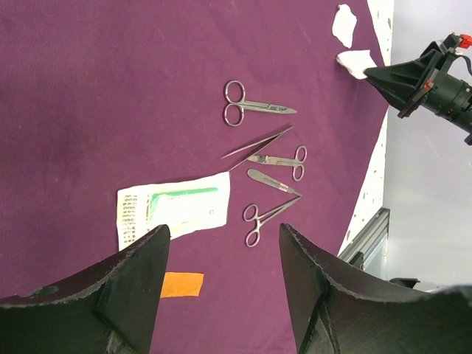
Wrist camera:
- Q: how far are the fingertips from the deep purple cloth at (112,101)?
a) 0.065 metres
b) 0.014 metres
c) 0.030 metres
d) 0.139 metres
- d
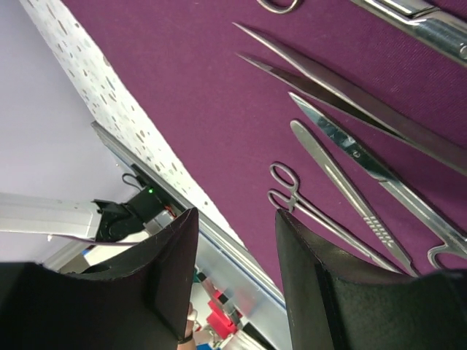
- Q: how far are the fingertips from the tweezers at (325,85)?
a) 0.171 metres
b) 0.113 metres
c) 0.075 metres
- c
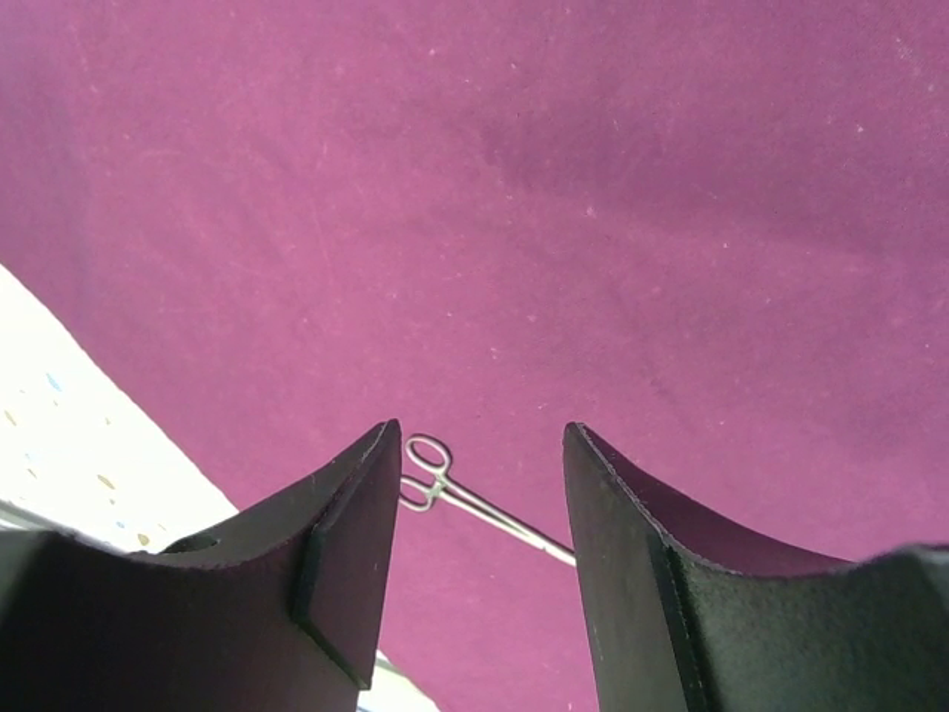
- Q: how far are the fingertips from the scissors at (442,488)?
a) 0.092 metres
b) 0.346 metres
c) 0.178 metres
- c
